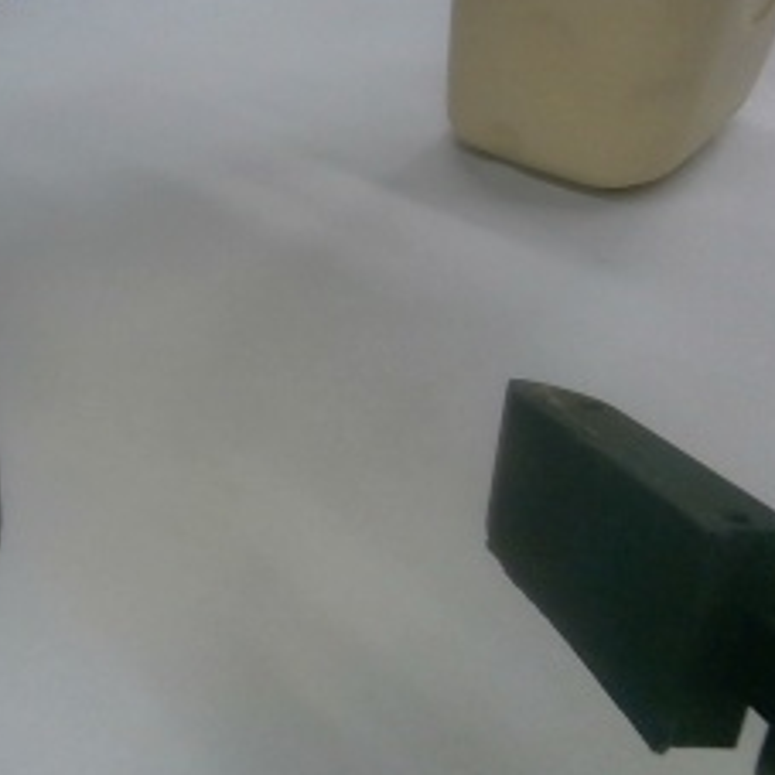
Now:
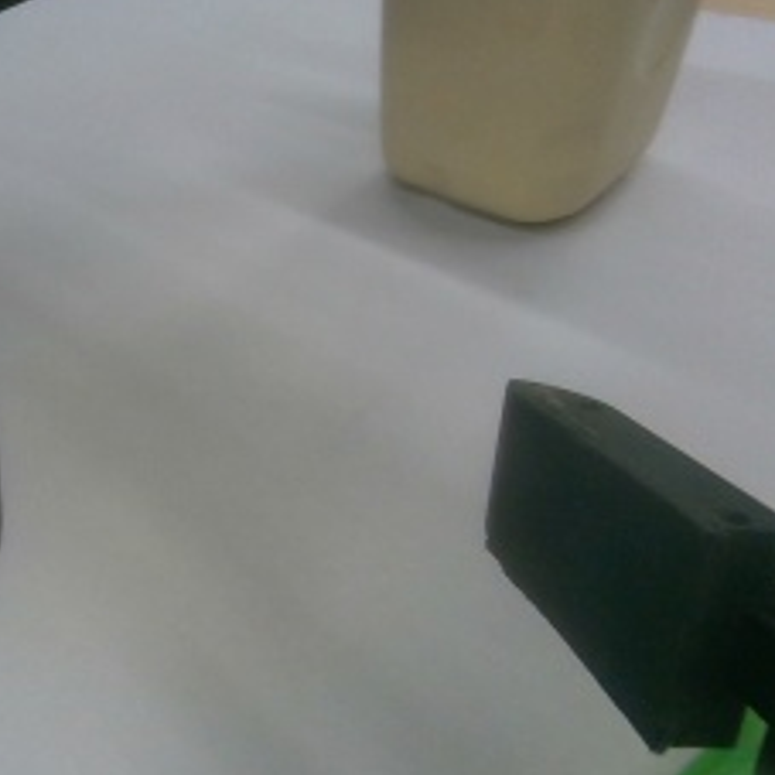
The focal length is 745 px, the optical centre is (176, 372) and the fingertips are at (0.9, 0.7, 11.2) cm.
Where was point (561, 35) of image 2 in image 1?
out of view
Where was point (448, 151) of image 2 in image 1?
[523, 112]
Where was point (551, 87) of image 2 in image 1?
[644, 37]
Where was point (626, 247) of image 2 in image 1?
[715, 214]
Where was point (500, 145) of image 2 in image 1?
[581, 103]
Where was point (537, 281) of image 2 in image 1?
[606, 254]
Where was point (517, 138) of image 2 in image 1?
[601, 95]
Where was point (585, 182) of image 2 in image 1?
[673, 144]
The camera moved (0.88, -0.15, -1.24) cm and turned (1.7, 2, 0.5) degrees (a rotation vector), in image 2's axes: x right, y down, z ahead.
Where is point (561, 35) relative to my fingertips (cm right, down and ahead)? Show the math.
In image 1: out of view, so can't triangulate
Depth ≈ 21.7 cm
Right of the camera = (x - centre x) · depth / focal length = (561 - 176) · 21.7 / 745 = 11.2 cm
Down from the camera = (y - centre y) · depth / focal length = (35 - 372) · 21.7 / 745 = -9.8 cm
From the fingertips = (right, down, depth) - fingertips = (11.2, -9.8, 21.7) - (0.9, 0.7, 11.2) = (10.3, -10.5, 10.5) cm
Between the fingers? no
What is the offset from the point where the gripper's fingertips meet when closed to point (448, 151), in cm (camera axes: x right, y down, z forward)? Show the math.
In image 1: (523, 112)
Lens distortion: small
With the camera's turn undone = (523, 112) rotated by (-1.7, -2, -0.5) degrees = (487, 137)
Shift in x = 487 - 448 = 39 px
Pixels from centre = 487 - 176 = 311 px
Depth = (focal length · move right - pixels from centre · move ahead) / shift = (745 · 0.88 - 311 · (-1.24)) / 39 = (655.6 - (-385.64)) / 39 = 1041.24 / 39 = 26.7 cm
Right of the camera = (x - centre x) · depth / focal length = (448 - 176) · 26.7 / 745 = 9.7 cm
Down from the camera = (y - centre y) · depth / focal length = (151 - 372) · 26.7 / 745 = -7.9 cm
From the fingertips = (right, down, depth) - fingertips = (9.7, -7.9, 26.7) - (0.9, 0.7, 11.2) = (8.8, -8.6, 15.5) cm
Between the fingers? no
